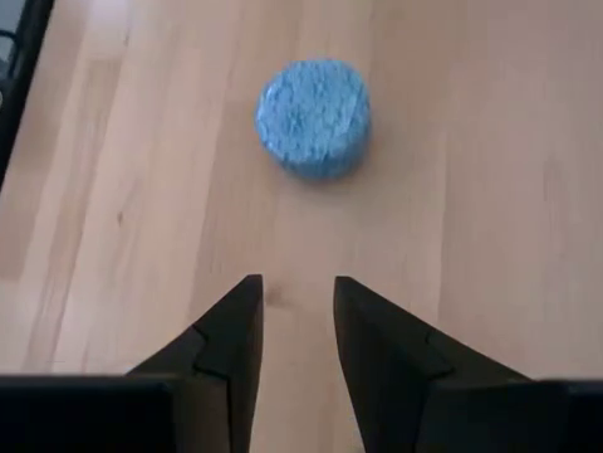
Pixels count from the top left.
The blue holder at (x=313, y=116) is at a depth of 206 mm.
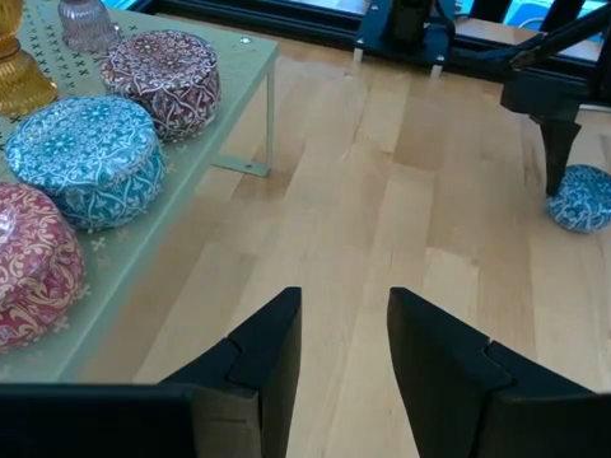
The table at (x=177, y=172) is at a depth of 227 mm.
